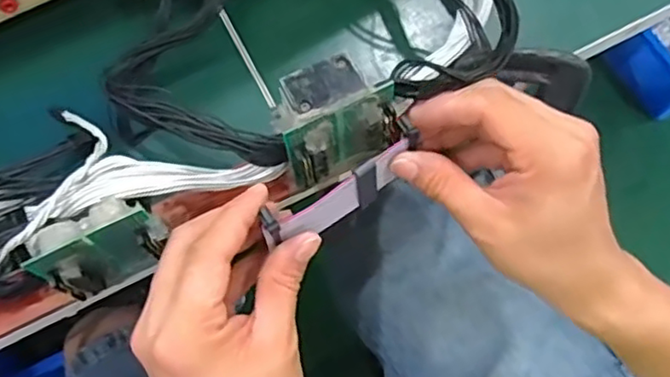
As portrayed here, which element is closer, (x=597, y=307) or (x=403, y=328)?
(x=597, y=307)

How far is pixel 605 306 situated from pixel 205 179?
0.225 metres

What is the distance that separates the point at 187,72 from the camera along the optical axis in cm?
45.8

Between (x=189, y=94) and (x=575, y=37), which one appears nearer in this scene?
(x=189, y=94)

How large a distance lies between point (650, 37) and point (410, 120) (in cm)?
95.4

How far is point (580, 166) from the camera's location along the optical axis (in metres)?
0.296

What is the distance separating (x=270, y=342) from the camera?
0.308 meters

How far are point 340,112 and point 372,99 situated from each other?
19 millimetres

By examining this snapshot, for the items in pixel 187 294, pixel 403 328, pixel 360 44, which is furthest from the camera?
pixel 403 328

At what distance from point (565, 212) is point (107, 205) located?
0.724ft

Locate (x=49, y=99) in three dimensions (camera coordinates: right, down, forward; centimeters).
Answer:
(-20.9, -6.5, 46.9)

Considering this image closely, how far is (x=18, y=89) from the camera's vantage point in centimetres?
46.6

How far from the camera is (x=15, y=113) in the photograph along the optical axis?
45.4 cm

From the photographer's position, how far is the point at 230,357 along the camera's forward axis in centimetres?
29.2

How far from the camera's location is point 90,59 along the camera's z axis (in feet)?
1.617

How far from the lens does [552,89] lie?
1.348ft

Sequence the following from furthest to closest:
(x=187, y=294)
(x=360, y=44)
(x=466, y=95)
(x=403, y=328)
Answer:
(x=403, y=328) > (x=360, y=44) > (x=466, y=95) > (x=187, y=294)

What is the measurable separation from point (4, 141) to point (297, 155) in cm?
22.6

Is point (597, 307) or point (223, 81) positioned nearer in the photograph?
point (597, 307)

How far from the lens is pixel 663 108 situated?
3.867 ft

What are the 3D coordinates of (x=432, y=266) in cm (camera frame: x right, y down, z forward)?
(7.5, 6.0, 49.2)

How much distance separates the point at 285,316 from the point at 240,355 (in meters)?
0.030

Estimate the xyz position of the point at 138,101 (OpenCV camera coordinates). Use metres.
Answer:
(-0.110, -0.049, 0.360)
